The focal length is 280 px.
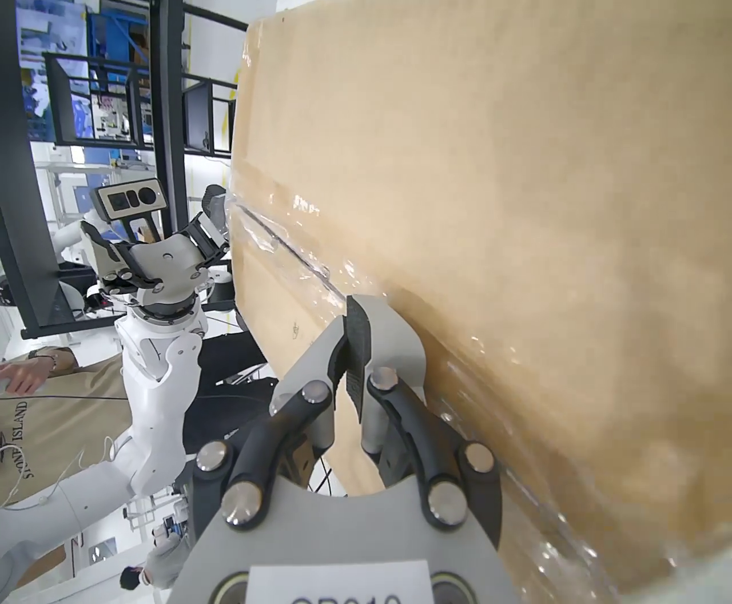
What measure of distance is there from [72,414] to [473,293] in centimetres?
99.3

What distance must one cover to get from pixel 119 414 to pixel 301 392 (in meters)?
0.903

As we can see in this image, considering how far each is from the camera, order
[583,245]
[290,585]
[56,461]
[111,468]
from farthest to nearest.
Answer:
[56,461], [111,468], [583,245], [290,585]

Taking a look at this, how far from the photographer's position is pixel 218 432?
2.627 ft

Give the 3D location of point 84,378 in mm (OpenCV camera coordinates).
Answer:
(-744, 201, 719)

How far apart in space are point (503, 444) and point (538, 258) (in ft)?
0.255

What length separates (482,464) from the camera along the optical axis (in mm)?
65

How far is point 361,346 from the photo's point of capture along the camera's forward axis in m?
0.100

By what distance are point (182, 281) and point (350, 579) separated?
0.368m

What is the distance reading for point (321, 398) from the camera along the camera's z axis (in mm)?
82

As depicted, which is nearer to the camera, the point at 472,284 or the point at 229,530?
the point at 229,530

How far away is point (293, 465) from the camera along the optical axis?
0.248 ft

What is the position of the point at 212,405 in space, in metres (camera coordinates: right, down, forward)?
(-0.430, 0.299, 0.809)

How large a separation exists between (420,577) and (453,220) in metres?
0.098

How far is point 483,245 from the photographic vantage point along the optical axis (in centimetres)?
9.8

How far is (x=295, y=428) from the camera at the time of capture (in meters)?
0.075

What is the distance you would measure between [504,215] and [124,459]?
0.627 metres

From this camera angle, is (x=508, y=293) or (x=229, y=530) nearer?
(x=229, y=530)

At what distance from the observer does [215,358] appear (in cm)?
91.3

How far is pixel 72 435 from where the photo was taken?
645 millimetres

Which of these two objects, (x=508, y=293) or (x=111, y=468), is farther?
(x=111, y=468)

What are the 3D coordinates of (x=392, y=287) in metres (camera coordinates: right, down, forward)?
(0.014, -0.006, 0.123)

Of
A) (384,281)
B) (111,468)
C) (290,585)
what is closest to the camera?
(290,585)
